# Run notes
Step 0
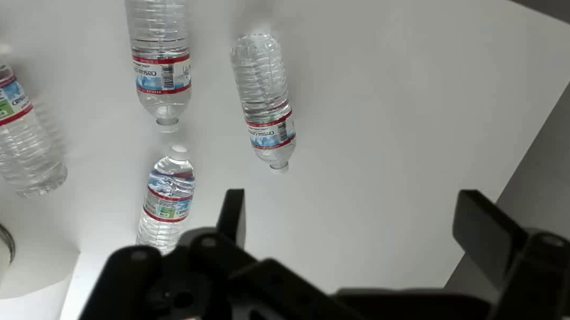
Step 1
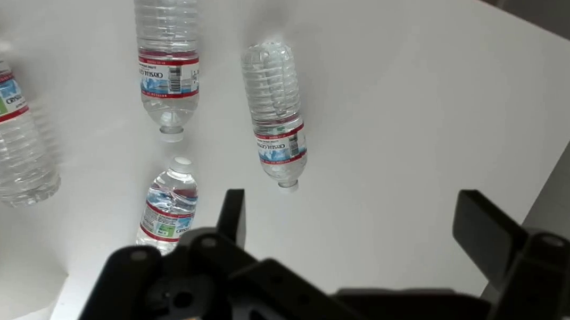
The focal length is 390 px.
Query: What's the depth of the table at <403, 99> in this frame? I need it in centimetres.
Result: around 57.1 centimetres
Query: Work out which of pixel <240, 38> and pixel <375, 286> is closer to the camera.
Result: pixel <240, 38>
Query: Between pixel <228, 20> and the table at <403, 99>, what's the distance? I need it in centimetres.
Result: around 27.4 centimetres
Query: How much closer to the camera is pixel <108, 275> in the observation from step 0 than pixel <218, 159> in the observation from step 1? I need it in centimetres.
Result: 42.9 centimetres
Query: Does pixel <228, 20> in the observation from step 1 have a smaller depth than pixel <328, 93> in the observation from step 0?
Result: yes
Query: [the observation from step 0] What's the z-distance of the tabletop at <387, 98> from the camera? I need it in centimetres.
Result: around 60.9 centimetres
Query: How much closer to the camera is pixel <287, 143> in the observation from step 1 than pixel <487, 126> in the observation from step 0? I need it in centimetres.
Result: 21.5 centimetres
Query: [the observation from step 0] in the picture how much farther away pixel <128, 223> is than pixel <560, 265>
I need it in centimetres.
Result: around 48.2 centimetres
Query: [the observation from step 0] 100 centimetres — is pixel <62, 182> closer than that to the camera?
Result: yes
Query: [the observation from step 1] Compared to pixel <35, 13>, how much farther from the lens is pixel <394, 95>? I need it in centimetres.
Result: around 15.8 centimetres
